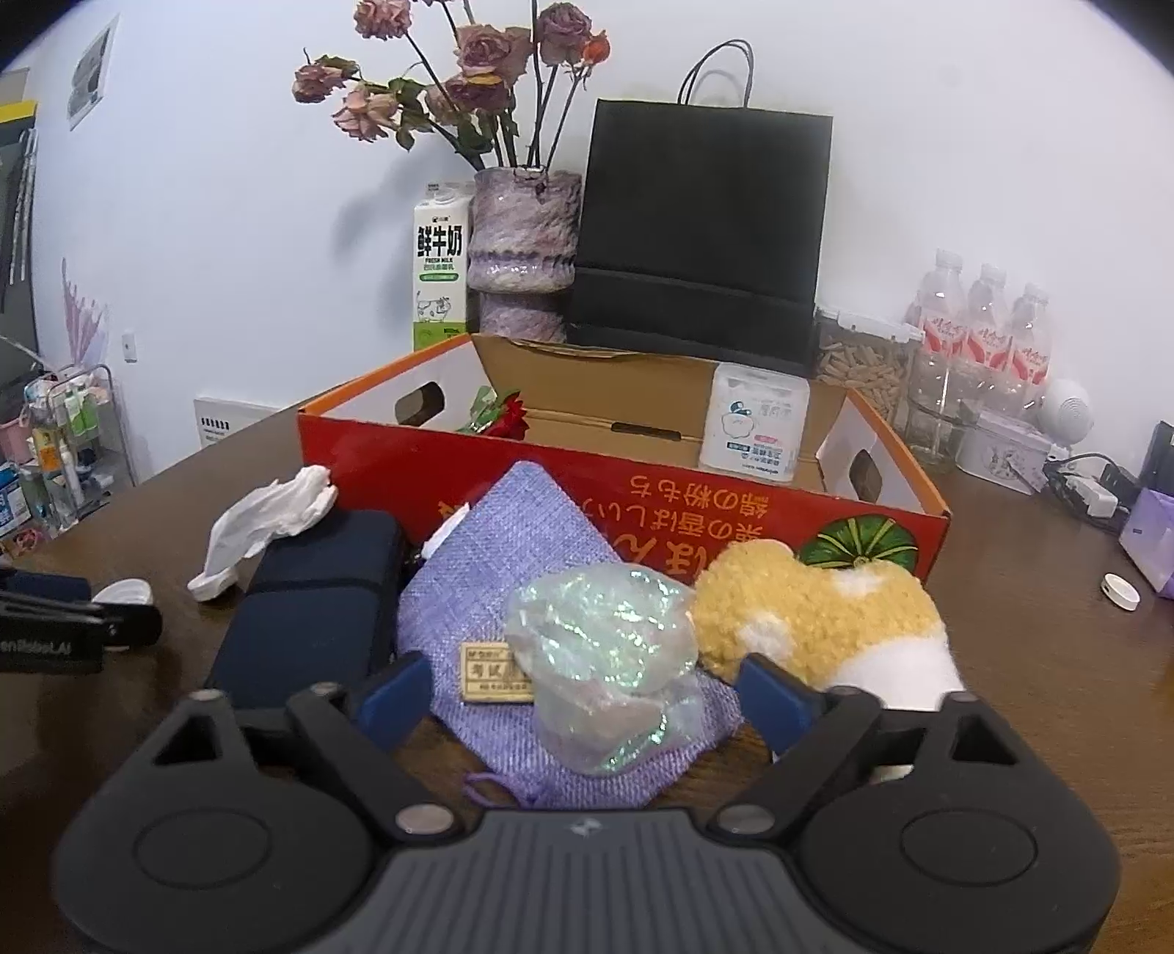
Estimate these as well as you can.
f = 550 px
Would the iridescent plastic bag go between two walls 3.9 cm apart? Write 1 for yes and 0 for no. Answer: 0
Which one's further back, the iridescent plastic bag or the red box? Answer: The red box.
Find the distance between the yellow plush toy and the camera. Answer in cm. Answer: 17.0 cm.
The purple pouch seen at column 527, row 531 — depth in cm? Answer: 22.5 cm.
